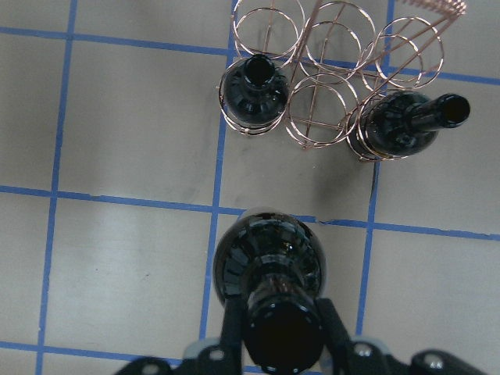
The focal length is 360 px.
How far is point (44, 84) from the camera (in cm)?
54.2
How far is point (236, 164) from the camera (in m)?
0.548
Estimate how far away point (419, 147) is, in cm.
38.3
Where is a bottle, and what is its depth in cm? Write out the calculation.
Location: (401, 125)
Edge pixels: (390, 94), (425, 148)
Apparent size = √((425 − 390)² + (148 − 94)²) = 64 px
Real size ≈ 6.9 cm
Depth = focal length × real size / apparent size = 360 × 6.9 / 64 = 38.8 cm
